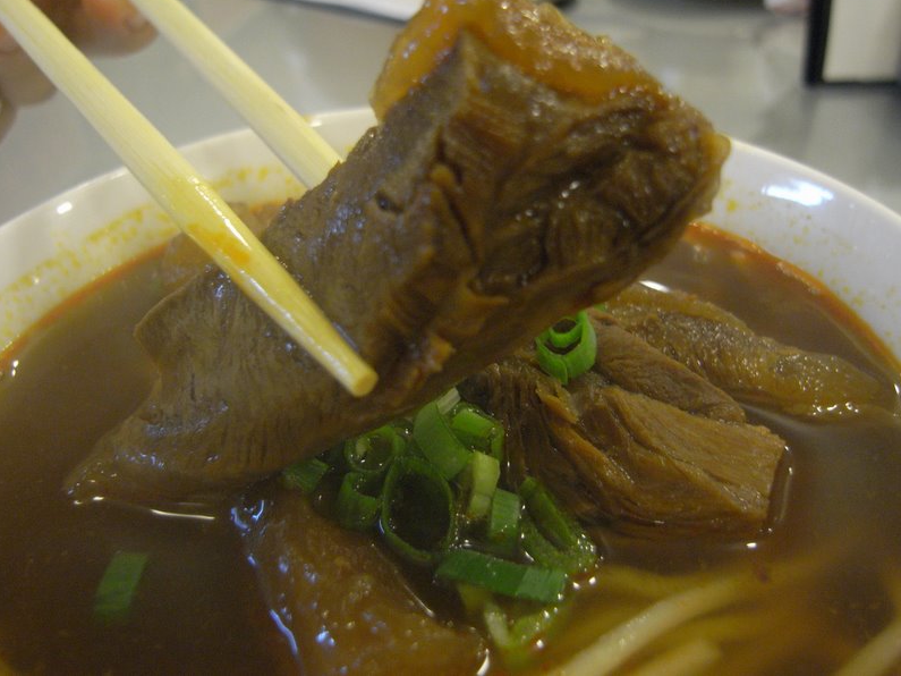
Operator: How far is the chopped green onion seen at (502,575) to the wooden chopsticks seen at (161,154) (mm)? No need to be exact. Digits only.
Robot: 85
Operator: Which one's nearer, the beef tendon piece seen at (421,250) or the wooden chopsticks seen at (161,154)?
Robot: beef tendon piece
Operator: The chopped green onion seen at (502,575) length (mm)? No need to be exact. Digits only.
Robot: 20
